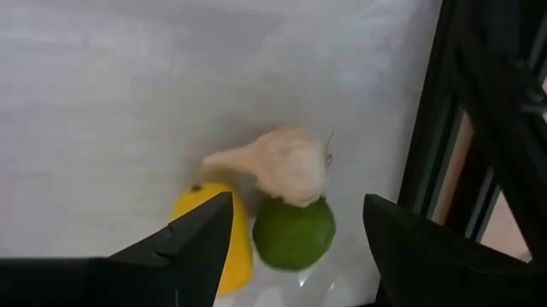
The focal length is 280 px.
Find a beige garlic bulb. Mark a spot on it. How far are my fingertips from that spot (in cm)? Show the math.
Where the fingertips would meet: at (302, 202), depth ≈ 10.9 cm
Beige garlic bulb: at (278, 164), depth ≈ 14.8 cm
Forward = object depth − fingertip depth = 14.8 − 10.9 = 3.9 cm
Right of the fingertips ≈ -0.9 cm
Down from the fingertips ≈ -1.4 cm
Total distance = √(forward² + right² + down²) = √(3.9² + (-0.9)² + (-1.4)²) = 4.2 cm
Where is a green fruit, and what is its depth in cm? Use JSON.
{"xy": [293, 232], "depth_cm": 16.0}
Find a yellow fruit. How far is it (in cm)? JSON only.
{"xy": [238, 247], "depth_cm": 15.3}
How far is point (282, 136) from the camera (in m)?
0.15
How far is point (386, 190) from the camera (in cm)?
21.5
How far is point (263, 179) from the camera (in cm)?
15.5
